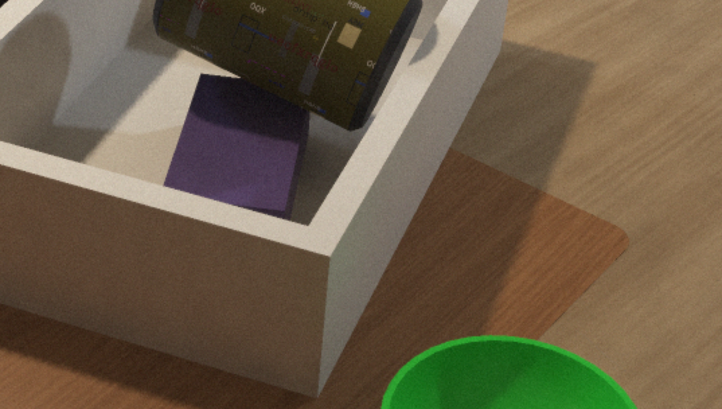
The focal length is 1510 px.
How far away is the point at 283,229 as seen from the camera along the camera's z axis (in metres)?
0.585

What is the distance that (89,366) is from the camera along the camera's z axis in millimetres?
624

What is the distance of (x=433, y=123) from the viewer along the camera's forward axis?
2.328 ft

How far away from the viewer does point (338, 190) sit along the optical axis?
23.94 inches

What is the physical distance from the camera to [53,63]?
735mm

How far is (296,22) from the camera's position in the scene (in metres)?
0.683

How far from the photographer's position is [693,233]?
2.394ft

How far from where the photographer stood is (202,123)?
2.343ft
